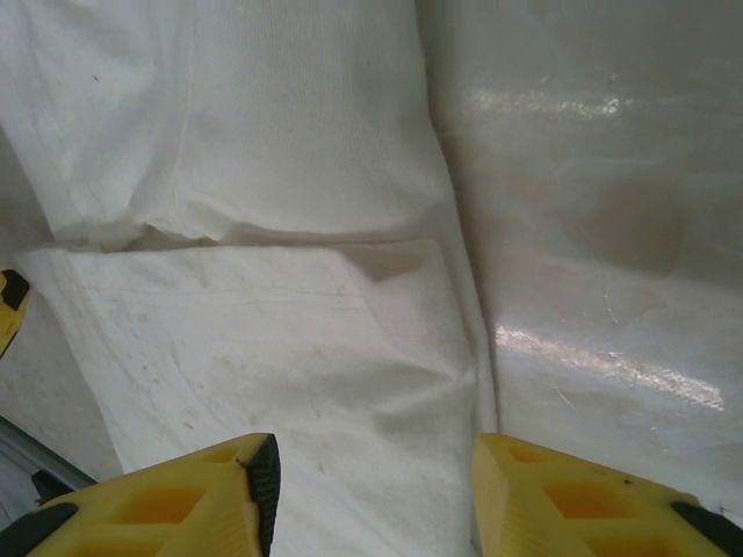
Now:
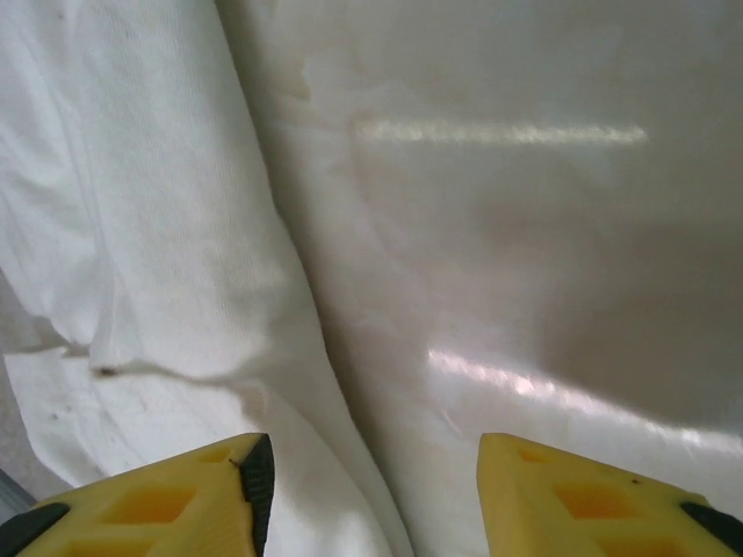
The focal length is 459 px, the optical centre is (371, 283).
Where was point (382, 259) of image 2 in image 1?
[534, 28]
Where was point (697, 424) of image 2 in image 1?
out of view
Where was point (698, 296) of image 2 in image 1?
out of view
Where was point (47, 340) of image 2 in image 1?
[54, 227]
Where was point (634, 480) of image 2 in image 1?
on the gripper
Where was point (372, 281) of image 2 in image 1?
[514, 61]
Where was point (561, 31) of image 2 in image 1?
out of view
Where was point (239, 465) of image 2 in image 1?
on the gripper
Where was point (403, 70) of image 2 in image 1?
out of view
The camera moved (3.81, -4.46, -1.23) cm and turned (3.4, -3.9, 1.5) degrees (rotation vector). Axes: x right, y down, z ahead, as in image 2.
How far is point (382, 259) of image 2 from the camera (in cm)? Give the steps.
In image 1: (534, 28)
Lens distortion: small
Corrected for the turn = (534, 28) rotated by (-3.4, 3.9, -1.5) degrees = (558, 52)
Parallax in y = 52 − 259 = -207 px
Pixels from centre = 52 − 283 = -231 px
Depth = (focal length × move down − pixels from centre × move ahead) / parallax = (459 × (-4.46) − (-231) × (-1.23)) / (-207) = (-2047.14 − 284.13) / (-207) = -2331.27 / (-207) = 11.3 cm
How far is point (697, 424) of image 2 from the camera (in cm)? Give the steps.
In image 1: out of view, so can't triangulate
Depth by eye ≈ 8.7 cm
